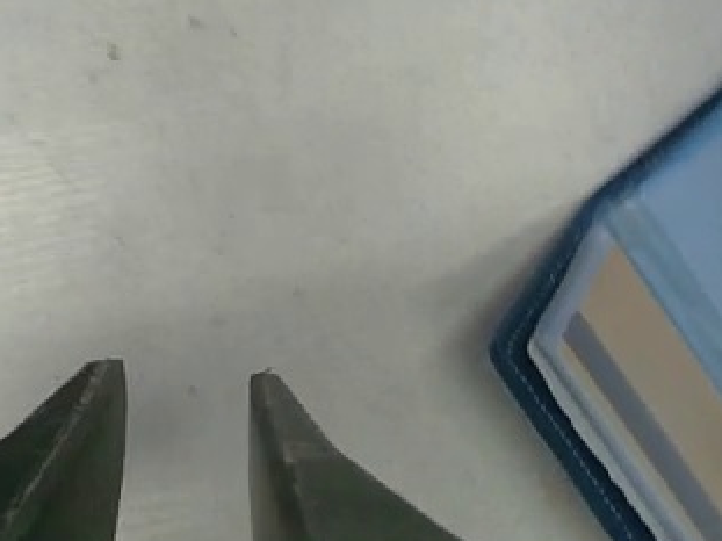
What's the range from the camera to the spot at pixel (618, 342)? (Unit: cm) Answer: about 25.2 cm
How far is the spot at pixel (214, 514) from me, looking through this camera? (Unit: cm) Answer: about 24.6 cm
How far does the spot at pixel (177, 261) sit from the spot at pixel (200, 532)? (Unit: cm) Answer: about 7.4 cm
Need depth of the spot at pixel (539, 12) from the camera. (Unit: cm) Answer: about 28.2 cm
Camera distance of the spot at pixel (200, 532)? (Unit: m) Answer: about 0.245 m
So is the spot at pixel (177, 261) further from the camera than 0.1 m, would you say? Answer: yes
